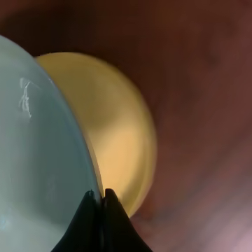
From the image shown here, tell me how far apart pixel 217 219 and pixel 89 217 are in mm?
166

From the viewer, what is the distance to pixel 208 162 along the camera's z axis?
20.4cm

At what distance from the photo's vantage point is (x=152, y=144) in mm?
211

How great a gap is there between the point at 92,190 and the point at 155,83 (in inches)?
5.75

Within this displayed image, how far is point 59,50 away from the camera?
0.764ft

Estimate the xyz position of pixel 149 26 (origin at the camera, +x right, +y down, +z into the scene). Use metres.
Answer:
(0.021, -0.092, 0.215)

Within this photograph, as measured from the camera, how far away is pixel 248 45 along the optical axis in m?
0.20

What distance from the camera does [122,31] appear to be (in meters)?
0.22

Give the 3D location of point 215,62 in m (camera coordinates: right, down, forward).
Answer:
(0.075, -0.054, 0.204)

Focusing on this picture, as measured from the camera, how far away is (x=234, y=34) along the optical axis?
7.93 inches

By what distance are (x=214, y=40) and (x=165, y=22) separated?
45 mm

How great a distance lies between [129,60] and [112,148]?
84mm

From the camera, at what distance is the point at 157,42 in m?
0.21

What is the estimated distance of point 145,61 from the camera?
21.5cm
